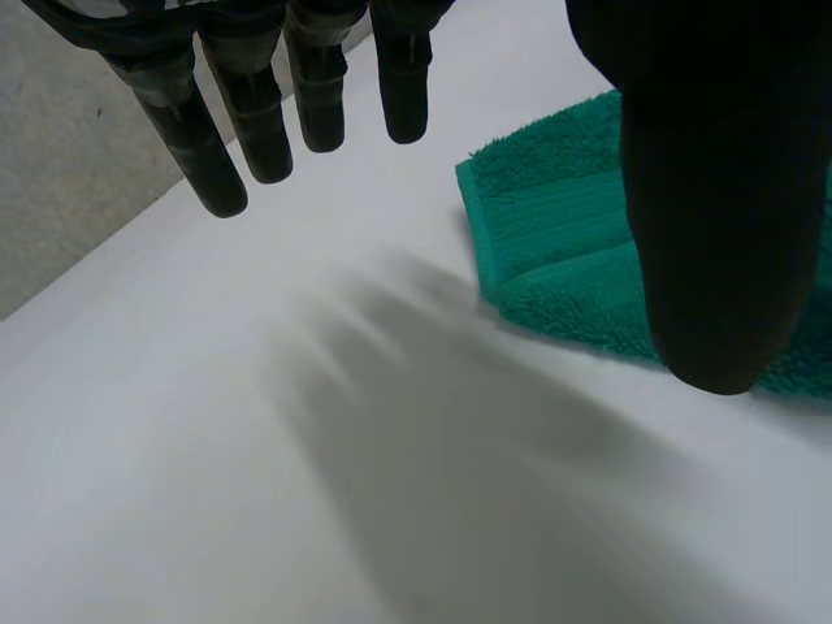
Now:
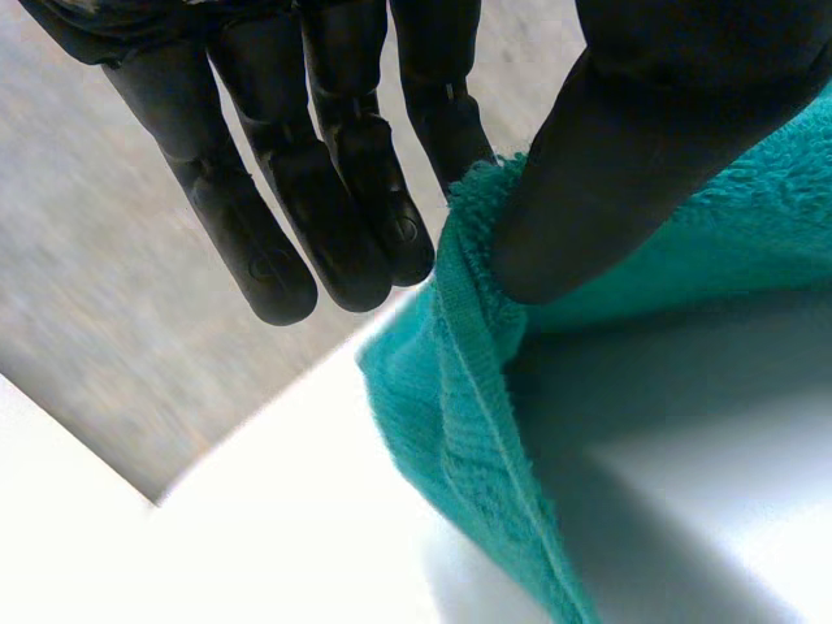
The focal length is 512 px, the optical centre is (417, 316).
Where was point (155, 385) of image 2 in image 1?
out of view
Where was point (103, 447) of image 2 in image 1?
out of view
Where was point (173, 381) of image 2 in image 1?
out of view
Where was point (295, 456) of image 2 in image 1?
[70, 340]
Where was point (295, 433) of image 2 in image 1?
[70, 318]
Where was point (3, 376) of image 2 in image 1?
out of view
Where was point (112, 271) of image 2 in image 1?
out of view
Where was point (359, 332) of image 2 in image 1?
[144, 212]
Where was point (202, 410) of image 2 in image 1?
out of view
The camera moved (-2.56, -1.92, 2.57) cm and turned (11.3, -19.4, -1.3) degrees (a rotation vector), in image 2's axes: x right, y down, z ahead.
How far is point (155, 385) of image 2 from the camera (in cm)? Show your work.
Match in image 1: out of view, so can't triangulate
Depth ≈ 58.4 cm
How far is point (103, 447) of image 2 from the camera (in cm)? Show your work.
Match in image 1: out of view, so can't triangulate
Depth ≈ 58.2 cm
